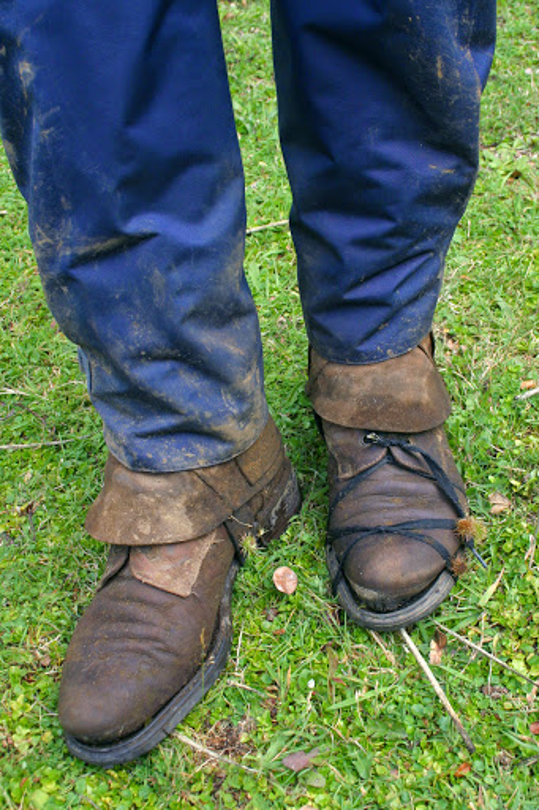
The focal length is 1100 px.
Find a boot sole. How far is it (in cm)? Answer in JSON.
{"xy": [207, 668], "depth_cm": 81.6}
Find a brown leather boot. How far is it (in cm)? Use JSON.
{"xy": [166, 595], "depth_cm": 80.9}
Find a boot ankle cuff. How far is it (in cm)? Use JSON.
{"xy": [180, 495], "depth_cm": 80.6}
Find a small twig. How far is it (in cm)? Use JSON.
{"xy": [438, 690], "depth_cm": 80.5}
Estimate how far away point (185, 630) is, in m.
0.801
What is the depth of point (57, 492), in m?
0.973
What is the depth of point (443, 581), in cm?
83.4
